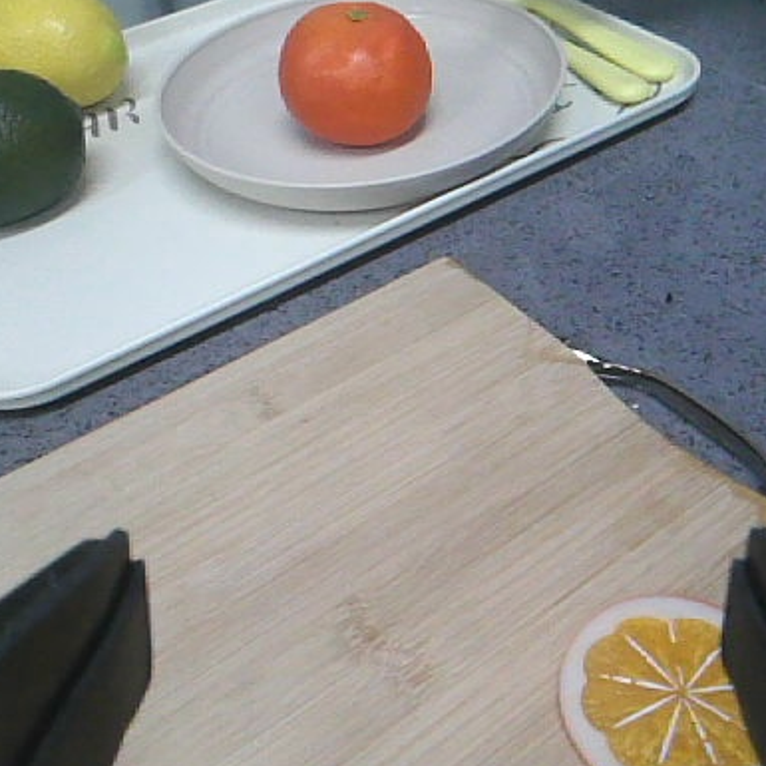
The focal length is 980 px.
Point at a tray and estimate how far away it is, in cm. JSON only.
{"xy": [26, 313], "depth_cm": 39.3}
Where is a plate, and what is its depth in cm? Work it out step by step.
Location: (229, 128)
Edge pixels: (162, 100), (556, 100)
Apparent size = 556 - 162 = 394 px
Real size ≈ 18.9 cm
Distance from the camera = focal length · real size / apparent size = 980 · 18.9 / 394 = 47.0 cm
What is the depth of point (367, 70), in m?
0.43
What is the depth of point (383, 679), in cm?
25.6
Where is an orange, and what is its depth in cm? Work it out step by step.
Location: (355, 68)
Edge pixels: (279, 73), (432, 73)
Apparent size = 432 - 279 = 153 px
Real size ≈ 6.9 cm
Distance from the camera = focal length · real size / apparent size = 980 · 6.9 / 153 = 44.2 cm
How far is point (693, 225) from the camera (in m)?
0.41
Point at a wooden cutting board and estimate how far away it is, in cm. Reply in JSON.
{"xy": [381, 516], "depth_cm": 29.4}
